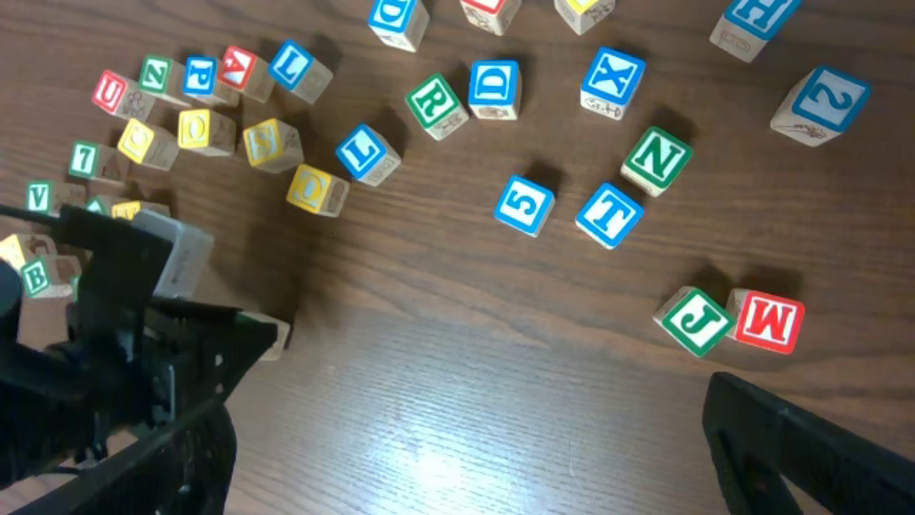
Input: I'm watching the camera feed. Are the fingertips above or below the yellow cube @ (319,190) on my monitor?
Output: below
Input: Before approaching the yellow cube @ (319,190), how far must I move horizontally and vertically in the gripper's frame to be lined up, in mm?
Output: left by 99 mm, down by 27 mm
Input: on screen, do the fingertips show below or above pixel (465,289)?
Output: below
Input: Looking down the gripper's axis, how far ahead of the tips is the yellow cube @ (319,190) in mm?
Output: around 254 mm
